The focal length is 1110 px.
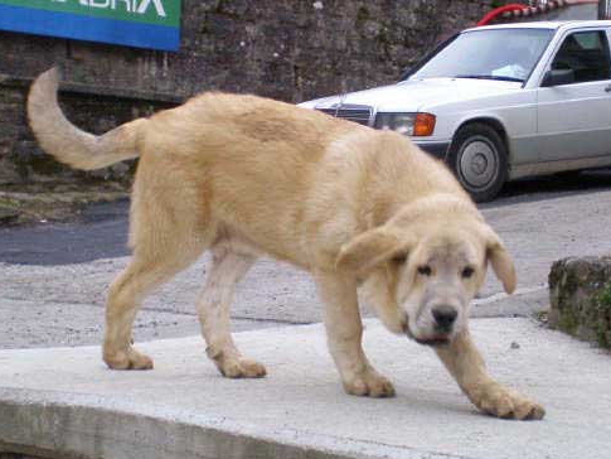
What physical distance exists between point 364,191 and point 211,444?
128 centimetres

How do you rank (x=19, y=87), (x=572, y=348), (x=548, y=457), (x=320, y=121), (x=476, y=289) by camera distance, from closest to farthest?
(x=548, y=457), (x=476, y=289), (x=320, y=121), (x=572, y=348), (x=19, y=87)

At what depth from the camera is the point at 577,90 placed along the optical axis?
38.6ft

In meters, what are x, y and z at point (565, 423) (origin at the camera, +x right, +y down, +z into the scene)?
(0.93, 0.70, 4.00)

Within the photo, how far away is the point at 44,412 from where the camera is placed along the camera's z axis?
3.93 m

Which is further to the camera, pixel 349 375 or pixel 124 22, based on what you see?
pixel 124 22

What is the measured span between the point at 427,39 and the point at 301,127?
45.6ft

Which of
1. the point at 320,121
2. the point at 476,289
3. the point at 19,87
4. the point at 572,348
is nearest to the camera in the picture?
the point at 476,289

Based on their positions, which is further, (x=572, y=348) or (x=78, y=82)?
(x=78, y=82)

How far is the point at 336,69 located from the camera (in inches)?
671

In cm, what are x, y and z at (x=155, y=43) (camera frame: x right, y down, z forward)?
(-203, -252, 1498)

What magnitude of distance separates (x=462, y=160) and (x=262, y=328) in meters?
4.99

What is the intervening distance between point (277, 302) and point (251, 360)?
97.8 inches

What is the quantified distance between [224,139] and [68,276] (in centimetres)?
421

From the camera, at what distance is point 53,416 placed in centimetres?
392

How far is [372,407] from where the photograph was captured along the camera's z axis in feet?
13.4

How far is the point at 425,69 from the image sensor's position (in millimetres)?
12236

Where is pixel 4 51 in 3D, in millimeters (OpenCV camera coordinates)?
(-3769, -2232, 13812)

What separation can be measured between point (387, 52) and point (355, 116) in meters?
7.02

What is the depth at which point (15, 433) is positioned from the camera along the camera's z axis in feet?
13.1

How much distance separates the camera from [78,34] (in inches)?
562

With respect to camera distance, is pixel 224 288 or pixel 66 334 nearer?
pixel 224 288

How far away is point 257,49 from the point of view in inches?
635
